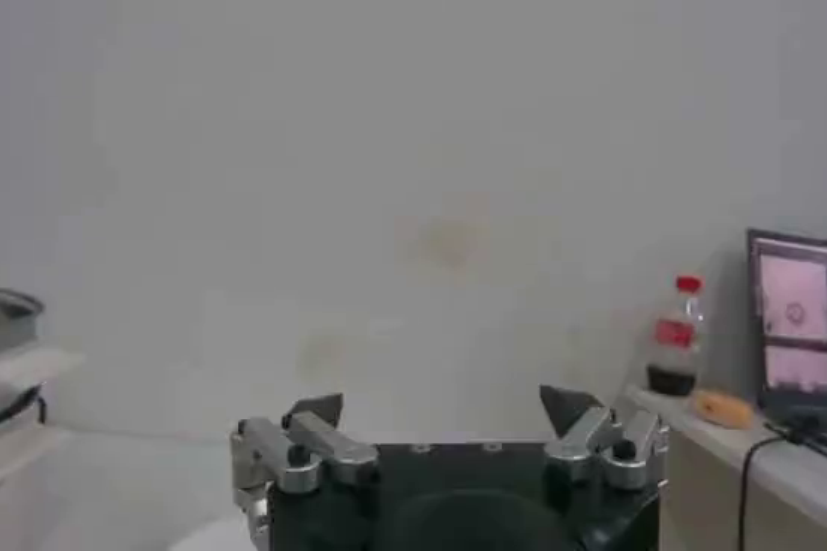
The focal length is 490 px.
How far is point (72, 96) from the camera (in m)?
0.640
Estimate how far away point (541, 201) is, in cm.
69.4
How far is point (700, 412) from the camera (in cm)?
58.4
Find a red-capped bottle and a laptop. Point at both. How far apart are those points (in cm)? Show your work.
Red-capped bottle: pixel (679, 325), depth ≈ 66.4 cm
Laptop: pixel (823, 282), depth ≈ 71.0 cm
Offset in the image plane ≈ 24.6 cm
Depth offset = 71.0 - 66.4 = 4.6 cm
Distance = √(offset in the image plane² + depth offset²) = √(24.6² + 4.6²) = 25.0 cm
